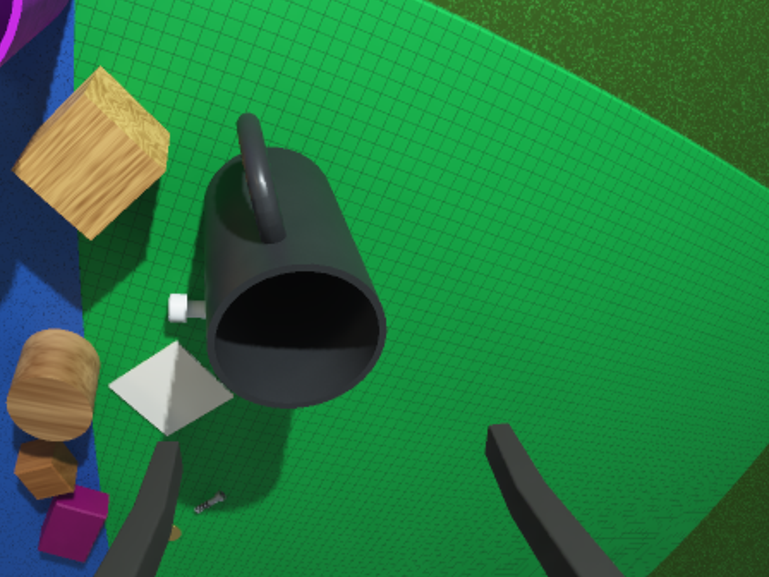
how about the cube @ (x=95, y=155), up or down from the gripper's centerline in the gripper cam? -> up
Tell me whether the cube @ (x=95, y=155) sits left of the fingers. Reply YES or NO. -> YES
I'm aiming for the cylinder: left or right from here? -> left
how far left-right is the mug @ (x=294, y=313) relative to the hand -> left by 0.9 cm
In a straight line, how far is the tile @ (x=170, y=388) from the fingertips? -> 23.9 cm
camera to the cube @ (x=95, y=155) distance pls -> 27.4 cm
